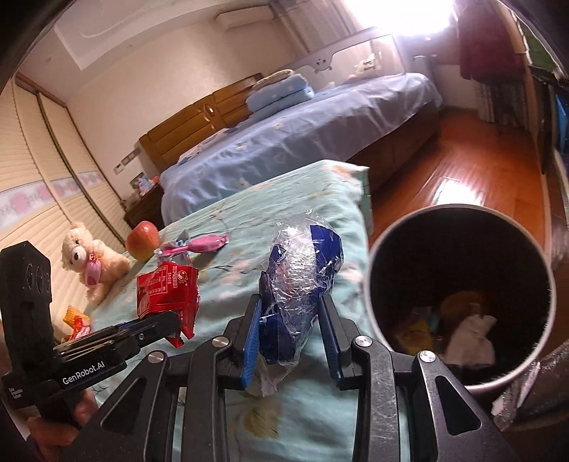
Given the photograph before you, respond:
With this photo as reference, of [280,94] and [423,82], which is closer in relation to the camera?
[423,82]

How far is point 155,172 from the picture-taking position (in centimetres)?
208.7

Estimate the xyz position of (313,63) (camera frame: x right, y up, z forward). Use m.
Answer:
(0.248, 1.842, 1.653)

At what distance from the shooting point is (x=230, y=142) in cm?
125.8

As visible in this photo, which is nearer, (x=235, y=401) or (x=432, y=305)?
(x=235, y=401)

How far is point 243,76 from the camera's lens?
2206mm

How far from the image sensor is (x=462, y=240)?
20.7cm

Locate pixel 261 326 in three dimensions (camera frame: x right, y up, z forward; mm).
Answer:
(-13, -41, 103)

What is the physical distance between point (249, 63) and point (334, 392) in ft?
10.81

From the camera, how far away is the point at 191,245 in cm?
30.1

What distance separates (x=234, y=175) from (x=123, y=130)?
2.33 meters

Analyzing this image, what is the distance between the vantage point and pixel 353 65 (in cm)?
142.4

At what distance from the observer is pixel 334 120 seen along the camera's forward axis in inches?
27.21

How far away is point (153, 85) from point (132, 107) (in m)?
0.36

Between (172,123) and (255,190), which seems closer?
(255,190)

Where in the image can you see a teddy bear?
(92, 263)

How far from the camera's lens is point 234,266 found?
0.26 metres

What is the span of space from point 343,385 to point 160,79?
3007 millimetres

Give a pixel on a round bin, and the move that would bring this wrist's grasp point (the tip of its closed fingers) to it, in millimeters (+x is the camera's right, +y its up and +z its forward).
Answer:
(462, 295), offset (244, -36, 102)
